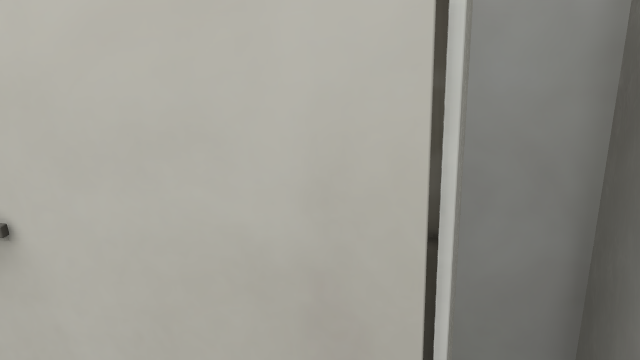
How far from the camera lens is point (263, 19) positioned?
49.4 cm

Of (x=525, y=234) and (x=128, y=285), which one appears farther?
(x=525, y=234)

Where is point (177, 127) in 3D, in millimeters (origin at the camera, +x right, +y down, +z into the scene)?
(-147, -54, 558)

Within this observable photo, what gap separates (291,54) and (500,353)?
4.062 feet

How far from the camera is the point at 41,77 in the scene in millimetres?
582

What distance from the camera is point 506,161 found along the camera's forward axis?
128.0 centimetres

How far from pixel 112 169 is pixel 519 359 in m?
1.248

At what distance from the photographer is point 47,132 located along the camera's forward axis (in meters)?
0.605

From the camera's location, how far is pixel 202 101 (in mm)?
540

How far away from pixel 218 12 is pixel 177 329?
0.377 metres

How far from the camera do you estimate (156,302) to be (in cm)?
65.0

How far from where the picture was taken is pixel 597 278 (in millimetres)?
934

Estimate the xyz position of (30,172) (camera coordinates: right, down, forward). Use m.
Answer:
(-0.337, -0.009, 0.632)

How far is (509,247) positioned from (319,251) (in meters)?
0.924

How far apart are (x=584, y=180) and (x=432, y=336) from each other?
2.289 feet

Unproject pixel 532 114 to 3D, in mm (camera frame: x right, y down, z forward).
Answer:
(481, -148, 1228)

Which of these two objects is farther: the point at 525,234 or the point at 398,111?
the point at 525,234

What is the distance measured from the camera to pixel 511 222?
52.30 inches

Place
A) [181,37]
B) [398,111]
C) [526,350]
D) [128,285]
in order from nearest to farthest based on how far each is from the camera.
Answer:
[398,111] < [181,37] < [128,285] < [526,350]

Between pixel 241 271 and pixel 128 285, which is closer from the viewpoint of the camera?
pixel 241 271

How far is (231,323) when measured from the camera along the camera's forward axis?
2.066 ft

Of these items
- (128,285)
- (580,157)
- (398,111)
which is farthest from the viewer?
(580,157)

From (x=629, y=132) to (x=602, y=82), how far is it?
16.56 inches
